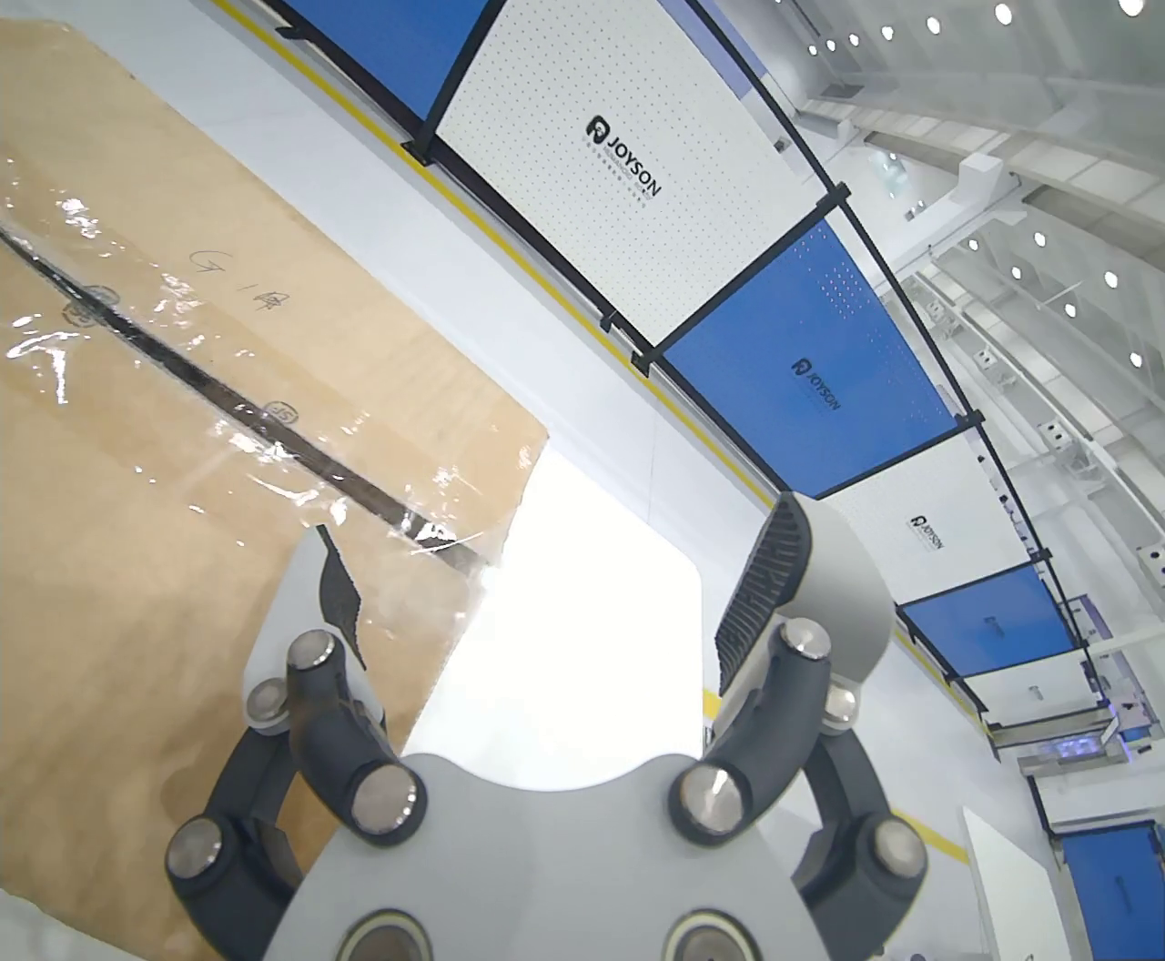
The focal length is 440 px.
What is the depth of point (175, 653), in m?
0.104
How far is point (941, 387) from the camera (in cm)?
224.0
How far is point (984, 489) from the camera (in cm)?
252.4
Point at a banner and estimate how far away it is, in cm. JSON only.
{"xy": [588, 111], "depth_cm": 180.2}
